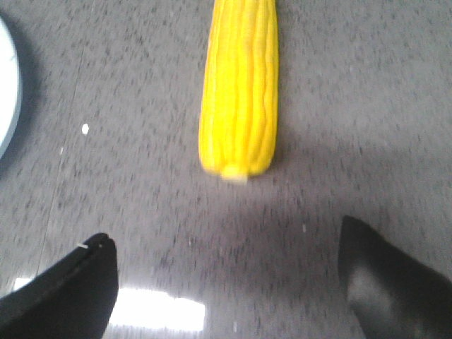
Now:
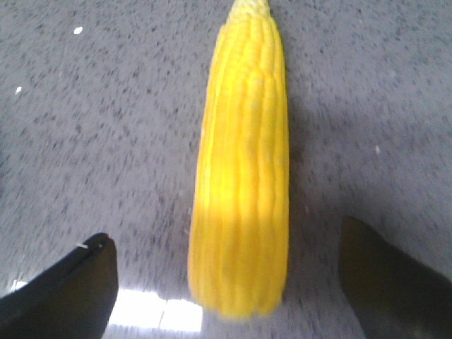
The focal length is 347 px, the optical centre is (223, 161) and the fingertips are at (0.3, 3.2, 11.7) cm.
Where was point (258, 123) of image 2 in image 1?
[253, 28]
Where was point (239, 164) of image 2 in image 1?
[238, 58]
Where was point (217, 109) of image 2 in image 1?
[221, 21]
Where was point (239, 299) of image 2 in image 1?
[239, 150]
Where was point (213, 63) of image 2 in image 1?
out of view
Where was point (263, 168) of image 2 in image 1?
[257, 61]
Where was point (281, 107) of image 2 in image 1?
[272, 20]
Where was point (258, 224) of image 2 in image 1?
[252, 101]
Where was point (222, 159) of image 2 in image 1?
[225, 56]
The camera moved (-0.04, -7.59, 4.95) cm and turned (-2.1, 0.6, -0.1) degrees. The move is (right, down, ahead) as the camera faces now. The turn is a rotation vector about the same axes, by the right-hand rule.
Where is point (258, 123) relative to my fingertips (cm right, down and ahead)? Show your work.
Same point in image 1: (253, 28)
Lens distortion: small
Corrected for the turn = (253, 28) rotated by (2.1, -0.6, 0.1) degrees = (250, 13)
Disparity in y = 13 − 123 = -110 px
Pixels from centre = 13 − 161 = -148 px
Depth = (focal length × move down − pixels from centre × move ahead) / disparity = (347 × (-7.59) − (-148) × 4.95) / (-110) = (-2633.73 − (-732.6)) / (-110) = -1901.13 / (-110) = 17.3 cm
Right of the camera = (x − centre x) × depth / focal length = (258 − 223) × 17.3 / 347 = 1.7 cm
Down from the camera = (y − centre y) × depth / focal length = (123 − 161) × 17.3 / 347 = -1.9 cm
Offset = (right, down, depth) − fingertips = (1.7, -1.9, 17.3) − (0.3, 3.2, 11.7) = (1.4, -5.1, 5.6) cm
Between the fingers? no
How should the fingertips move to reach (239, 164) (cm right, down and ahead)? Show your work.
Same point in image 1: (238, 58)
Lens distortion: small
Corrected for the turn = (238, 58) rotated by (2.1, -0.6, 0.1) degrees = (235, 44)
Disparity in y = 44 − 164 = -120 px
Pixels from centre = 44 − 161 = -117 px
Depth = (focal length × move down − pixels from centre × move ahead) / disparity = (347 × (-7.59) − (-117) × 4.95) / (-120) = (-2633.73 − (-579.15)) / (-120) = -2054.58 / (-120) = 17.1 cm
Right of the camera = (x − centre x) × depth / focal length = (239 − 223) × 17.1 / 347 = 0.8 cm
Down from the camera = (y − centre y) × depth / focal length = (164 − 161) × 17.1 / 347 = 0.1 cm
Offset = (right, down, depth) − fingertips = (0.8, 0.1, 17.1) − (0.3, 3.2, 11.7) = (0.5, -3.1, 5.4) cm
Between the fingers? no
